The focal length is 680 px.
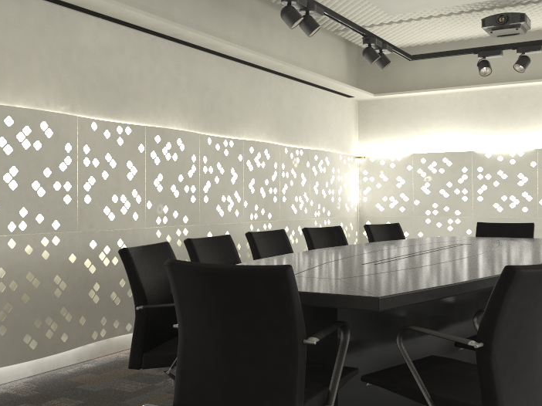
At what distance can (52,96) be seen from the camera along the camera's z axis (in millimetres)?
3721

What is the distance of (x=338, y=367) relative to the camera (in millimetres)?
2043

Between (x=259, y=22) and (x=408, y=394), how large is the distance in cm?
425

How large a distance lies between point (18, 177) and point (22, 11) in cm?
88

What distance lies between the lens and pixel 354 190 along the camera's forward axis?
7340 mm

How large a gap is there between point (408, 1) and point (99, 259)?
2446 millimetres

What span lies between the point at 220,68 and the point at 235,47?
364 millimetres

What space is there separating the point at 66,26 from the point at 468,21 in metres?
3.70

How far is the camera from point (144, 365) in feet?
8.14

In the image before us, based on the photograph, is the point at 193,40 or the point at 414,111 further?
the point at 414,111

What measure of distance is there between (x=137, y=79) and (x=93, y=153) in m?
0.69

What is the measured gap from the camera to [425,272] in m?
2.61

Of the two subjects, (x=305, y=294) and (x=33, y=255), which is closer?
(x=305, y=294)

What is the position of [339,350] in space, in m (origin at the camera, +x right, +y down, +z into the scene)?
(0.20, 0.44, 2.07)

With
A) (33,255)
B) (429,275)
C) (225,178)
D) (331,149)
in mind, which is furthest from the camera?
(331,149)

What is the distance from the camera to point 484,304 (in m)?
3.29

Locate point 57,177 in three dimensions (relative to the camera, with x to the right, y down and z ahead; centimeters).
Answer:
(-116, -14, 367)

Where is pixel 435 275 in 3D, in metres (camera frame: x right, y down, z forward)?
(0.59, 0.26, 2.48)

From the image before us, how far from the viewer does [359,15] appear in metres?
5.82

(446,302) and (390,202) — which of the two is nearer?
(446,302)

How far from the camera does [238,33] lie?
543cm

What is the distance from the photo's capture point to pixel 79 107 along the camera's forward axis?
3.90 meters

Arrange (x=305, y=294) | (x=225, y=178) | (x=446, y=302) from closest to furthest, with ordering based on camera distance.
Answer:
(x=305, y=294) → (x=446, y=302) → (x=225, y=178)
